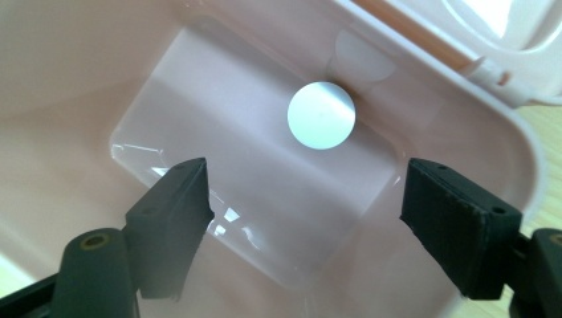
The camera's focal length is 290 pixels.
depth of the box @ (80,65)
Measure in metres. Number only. 0.176
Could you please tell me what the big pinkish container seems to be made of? Smooth, glossy plastic
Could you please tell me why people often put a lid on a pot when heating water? A lid keeps the heat and steam in, so the water boils sooner.
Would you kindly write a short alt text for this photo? A gripper's two dark fingers reach into a pale pink container with a small round white object inside.
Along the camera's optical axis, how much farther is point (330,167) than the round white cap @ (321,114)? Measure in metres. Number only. 0.055
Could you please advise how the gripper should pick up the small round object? Pinch it gently by its edges
